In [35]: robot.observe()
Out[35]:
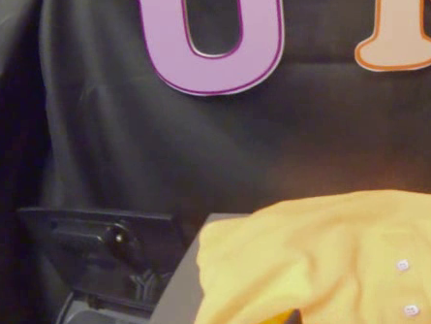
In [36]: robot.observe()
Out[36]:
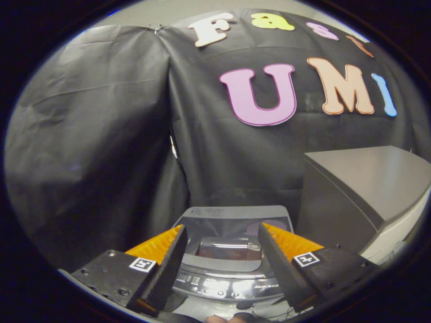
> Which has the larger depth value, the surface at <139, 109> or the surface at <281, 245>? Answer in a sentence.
Given the surface at <139, 109> and the surface at <281, 245>, the farther one from the lens is the surface at <139, 109>.
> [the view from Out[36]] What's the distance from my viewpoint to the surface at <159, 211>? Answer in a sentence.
The image puts the surface at <159, 211> at a depth of 35.8 centimeters.
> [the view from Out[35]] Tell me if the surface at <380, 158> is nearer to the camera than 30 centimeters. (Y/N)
N.
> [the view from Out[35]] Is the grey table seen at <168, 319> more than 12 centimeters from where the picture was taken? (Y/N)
Y.
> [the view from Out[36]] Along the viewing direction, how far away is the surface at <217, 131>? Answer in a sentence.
The surface at <217, 131> sits 34.7 centimeters from the camera.
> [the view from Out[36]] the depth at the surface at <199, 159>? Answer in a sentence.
In camera coordinates, the surface at <199, 159> has a depth of 37.8 centimeters.
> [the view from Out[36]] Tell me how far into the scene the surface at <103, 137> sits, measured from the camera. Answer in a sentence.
As far as I can tell, the surface at <103, 137> is 25.2 centimeters from the camera.
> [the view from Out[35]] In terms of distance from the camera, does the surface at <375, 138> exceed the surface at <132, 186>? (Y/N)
N.
